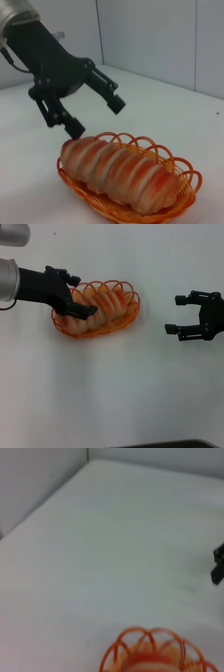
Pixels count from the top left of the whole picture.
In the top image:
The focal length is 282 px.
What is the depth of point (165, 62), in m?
0.70
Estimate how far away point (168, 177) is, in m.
0.29
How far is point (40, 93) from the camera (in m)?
0.30
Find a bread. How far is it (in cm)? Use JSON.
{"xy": [120, 173], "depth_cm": 29.4}
